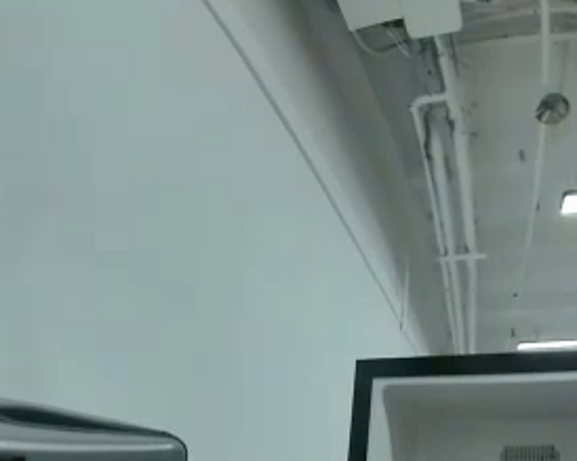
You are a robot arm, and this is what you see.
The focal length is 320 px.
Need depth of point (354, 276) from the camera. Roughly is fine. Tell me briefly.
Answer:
The camera is 1.6 metres from point (354, 276).
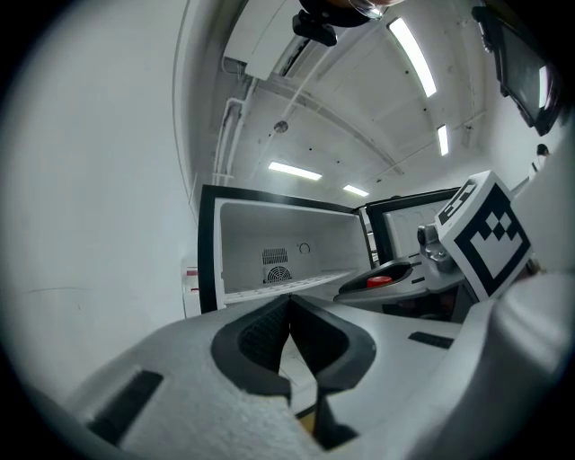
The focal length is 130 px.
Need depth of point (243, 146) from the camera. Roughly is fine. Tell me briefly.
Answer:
The camera is 2.6 metres from point (243, 146).
